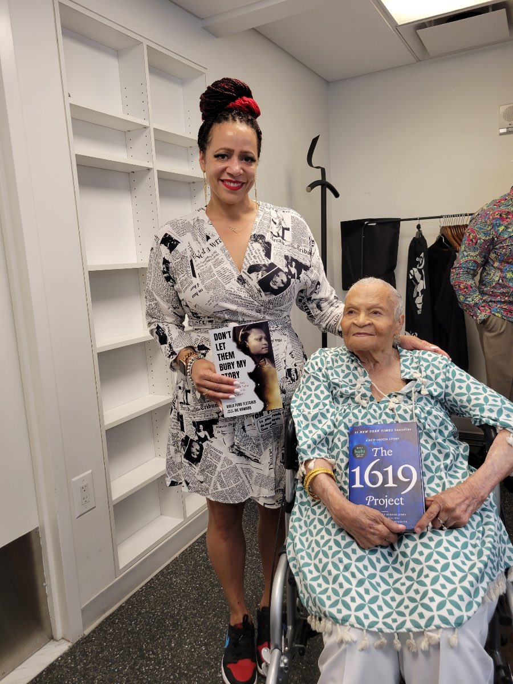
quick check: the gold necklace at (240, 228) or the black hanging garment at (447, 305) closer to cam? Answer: the gold necklace
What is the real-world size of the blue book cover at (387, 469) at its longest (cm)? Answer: around 24 cm
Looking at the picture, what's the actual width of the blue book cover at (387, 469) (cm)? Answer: around 17 cm
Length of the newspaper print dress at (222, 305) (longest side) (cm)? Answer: around 77 cm
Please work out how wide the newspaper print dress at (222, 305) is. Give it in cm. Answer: around 47 cm
